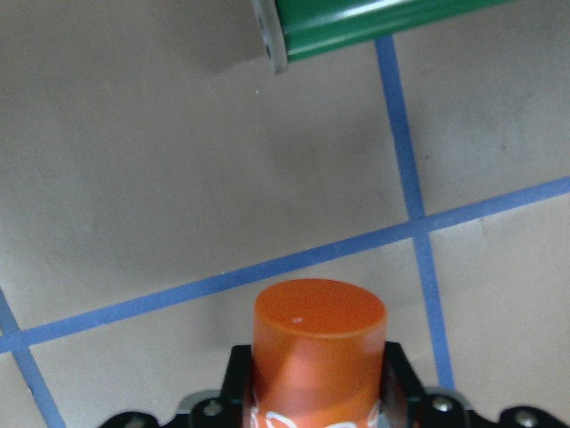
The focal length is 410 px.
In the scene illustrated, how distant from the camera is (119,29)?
202 millimetres

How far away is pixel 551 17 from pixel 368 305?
19.3cm

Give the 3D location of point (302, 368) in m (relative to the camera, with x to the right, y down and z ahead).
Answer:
(0.004, 0.050, 0.132)

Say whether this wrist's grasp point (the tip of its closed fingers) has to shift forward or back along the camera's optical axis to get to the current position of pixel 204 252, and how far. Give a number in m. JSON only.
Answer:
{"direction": "forward", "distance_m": 0.071}

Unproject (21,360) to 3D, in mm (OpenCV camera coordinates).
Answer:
(-152, 84, 234)

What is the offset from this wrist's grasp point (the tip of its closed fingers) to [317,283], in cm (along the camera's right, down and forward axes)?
(0.0, -3.0, 0.7)

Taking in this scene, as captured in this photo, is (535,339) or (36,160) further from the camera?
(535,339)

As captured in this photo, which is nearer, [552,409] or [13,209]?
[13,209]

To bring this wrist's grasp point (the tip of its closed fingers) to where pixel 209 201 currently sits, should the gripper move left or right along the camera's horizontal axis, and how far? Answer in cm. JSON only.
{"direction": "left", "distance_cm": 5.5}

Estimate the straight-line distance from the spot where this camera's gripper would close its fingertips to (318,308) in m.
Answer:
0.028

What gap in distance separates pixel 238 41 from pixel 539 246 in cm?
21.4

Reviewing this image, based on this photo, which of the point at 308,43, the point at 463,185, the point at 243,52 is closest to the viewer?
the point at 308,43

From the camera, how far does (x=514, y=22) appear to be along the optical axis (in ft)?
0.722

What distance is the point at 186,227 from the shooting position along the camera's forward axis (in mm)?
227

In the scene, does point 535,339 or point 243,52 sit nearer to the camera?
point 243,52

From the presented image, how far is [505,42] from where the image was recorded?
0.729 ft

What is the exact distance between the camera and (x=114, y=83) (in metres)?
0.207

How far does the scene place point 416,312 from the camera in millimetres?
254

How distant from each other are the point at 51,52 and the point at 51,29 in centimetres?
1.0

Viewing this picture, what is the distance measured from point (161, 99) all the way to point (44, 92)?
0.057 meters

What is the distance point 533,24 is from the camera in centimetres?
22.1

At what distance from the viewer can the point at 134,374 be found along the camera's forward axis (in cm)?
24.3

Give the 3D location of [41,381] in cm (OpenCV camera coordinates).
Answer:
(-14.3, 9.7, 23.8)

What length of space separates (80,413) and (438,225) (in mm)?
241

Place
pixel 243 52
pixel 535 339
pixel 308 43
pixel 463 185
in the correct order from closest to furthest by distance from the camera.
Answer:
pixel 308 43 < pixel 243 52 < pixel 463 185 < pixel 535 339

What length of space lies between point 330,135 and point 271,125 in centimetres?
3.3

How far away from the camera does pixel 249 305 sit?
0.792 feet
